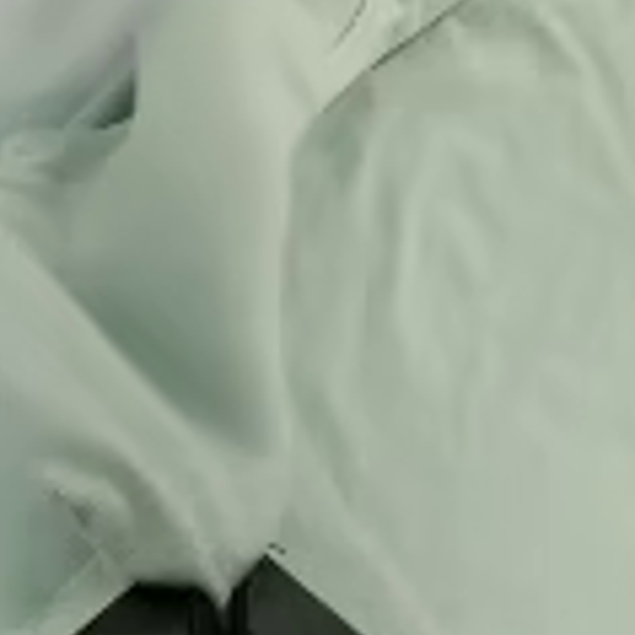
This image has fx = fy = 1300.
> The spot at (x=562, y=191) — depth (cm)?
44.2 cm
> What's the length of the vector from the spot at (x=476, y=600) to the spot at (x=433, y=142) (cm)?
15.4 cm
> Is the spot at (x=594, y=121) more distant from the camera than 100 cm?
no
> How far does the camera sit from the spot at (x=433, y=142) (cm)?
40.9 cm
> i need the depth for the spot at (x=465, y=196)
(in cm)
41.8 cm
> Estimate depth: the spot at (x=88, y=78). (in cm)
34.2 cm
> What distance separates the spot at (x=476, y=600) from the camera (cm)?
43.8 cm
